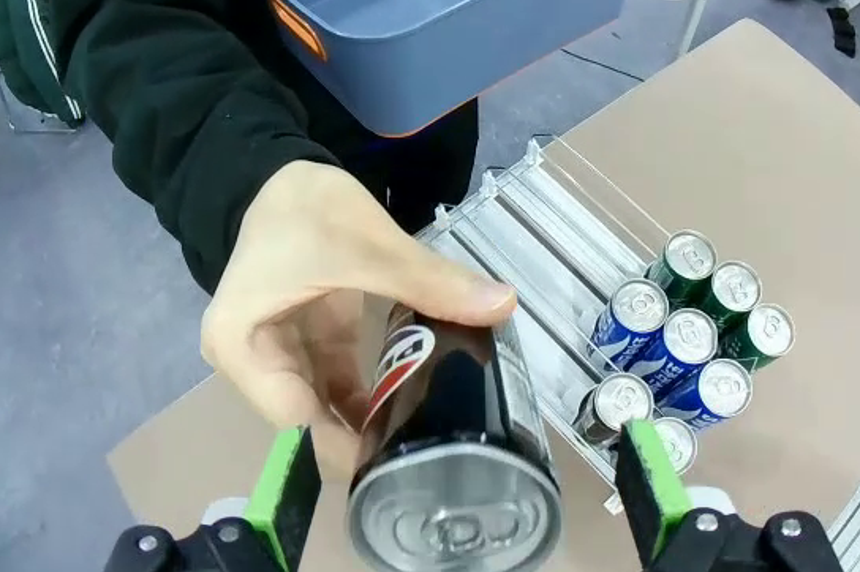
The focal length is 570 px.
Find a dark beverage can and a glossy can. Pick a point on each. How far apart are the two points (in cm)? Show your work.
Dark beverage can: at (622, 398), depth ≈ 46.3 cm
Glossy can: at (633, 316), depth ≈ 48.2 cm
Gap across the image ≈ 7.0 cm
Depth gap = 48.2 - 46.3 = 1.9 cm
Distance = √(gap across the image² + depth gap²) = √(7.0² + 1.9²) = 7.3 cm
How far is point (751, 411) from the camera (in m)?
0.575
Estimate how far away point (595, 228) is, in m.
0.672
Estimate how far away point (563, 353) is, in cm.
60.4
